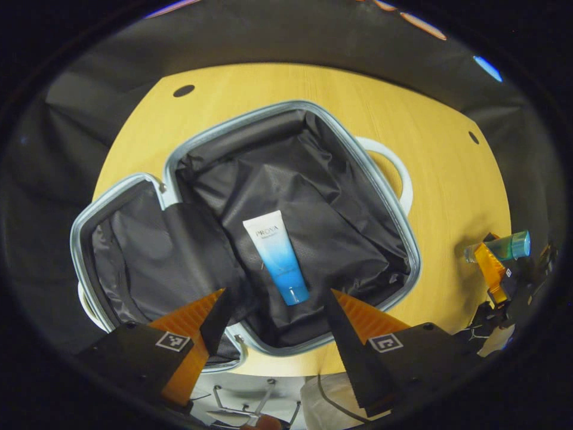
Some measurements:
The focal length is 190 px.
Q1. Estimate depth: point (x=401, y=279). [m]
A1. ~0.190 meters

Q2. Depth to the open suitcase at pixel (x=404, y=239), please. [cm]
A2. ~18.4 centimeters

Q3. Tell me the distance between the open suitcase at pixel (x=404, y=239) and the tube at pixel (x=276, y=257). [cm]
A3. ~15.2 centimeters

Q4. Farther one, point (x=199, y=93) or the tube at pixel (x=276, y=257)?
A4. Point (x=199, y=93)

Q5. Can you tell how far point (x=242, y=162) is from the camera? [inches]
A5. ~10.3 inches

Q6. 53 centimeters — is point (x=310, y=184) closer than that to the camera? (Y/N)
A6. Y

